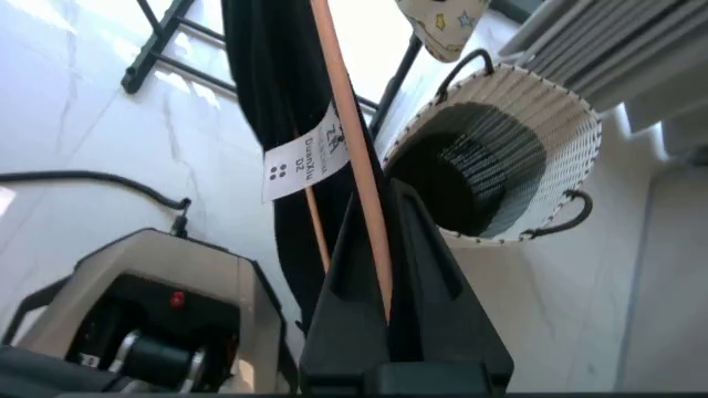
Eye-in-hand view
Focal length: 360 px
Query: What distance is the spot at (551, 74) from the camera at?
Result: The spot at (551, 74) sits about 1426 mm away.
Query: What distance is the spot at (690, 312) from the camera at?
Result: The spot at (690, 312) sits about 1222 mm away.
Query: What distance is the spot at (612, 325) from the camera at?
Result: The spot at (612, 325) sits about 1342 mm away.
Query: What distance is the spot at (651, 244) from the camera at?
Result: The spot at (651, 244) sits about 1416 mm away.
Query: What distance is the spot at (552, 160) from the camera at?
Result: The spot at (552, 160) sits about 1023 mm away.
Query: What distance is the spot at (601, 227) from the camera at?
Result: The spot at (601, 227) sits about 1392 mm away.
